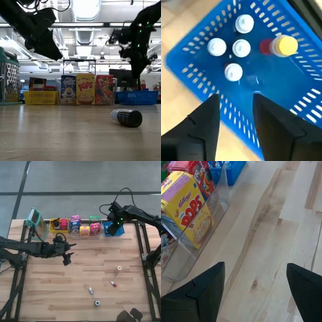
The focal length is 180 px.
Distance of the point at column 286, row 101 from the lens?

about 23.0 centimeters

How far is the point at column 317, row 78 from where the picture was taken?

about 22.1 centimeters

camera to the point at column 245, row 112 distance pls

about 22.5 centimeters

